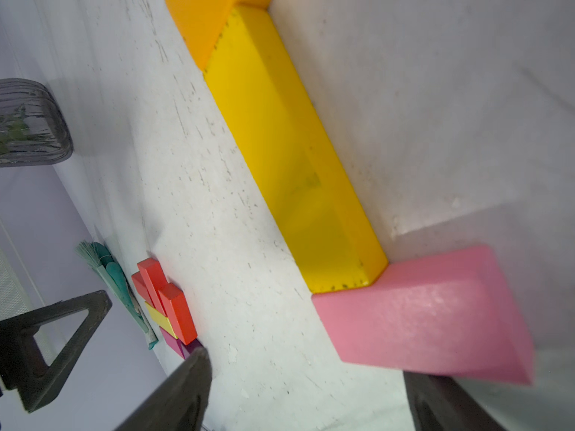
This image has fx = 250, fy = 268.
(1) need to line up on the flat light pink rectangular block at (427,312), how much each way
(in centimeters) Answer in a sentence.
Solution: Lining the jaws up with the flat light pink rectangular block at (427,312) requires a translation of 3.3 centimeters right and 3.6 centimeters up.
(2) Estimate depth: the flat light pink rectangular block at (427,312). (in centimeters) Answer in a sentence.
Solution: From the viewpoint of this photo, the flat light pink rectangular block at (427,312) is 6.8 centimeters away.
